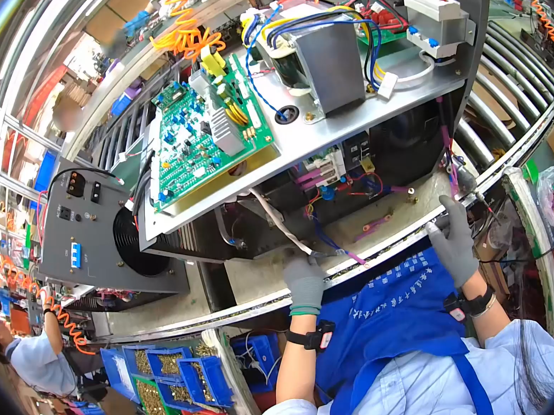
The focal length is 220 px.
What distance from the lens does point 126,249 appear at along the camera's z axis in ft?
1.388

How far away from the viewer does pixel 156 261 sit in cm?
49.8

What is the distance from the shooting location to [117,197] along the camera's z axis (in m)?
0.454

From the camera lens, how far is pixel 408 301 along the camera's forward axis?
44.5cm

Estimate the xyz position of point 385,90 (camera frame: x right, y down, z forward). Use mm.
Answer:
(115, -124, 186)

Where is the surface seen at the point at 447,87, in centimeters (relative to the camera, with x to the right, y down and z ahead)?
(20.6, -14.4, 17.3)

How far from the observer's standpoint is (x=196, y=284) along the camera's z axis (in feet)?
1.877

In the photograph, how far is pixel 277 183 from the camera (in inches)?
12.80

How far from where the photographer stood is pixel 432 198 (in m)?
0.401

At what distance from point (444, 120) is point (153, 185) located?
17.27 inches

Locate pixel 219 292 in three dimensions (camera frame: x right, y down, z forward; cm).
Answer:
(-17.4, 26.1, 61.5)

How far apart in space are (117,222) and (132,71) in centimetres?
44.8

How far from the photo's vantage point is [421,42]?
15.6cm

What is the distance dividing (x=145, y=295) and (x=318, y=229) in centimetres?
62.2

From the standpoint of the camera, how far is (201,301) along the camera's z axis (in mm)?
551

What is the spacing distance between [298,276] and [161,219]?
26.8 centimetres
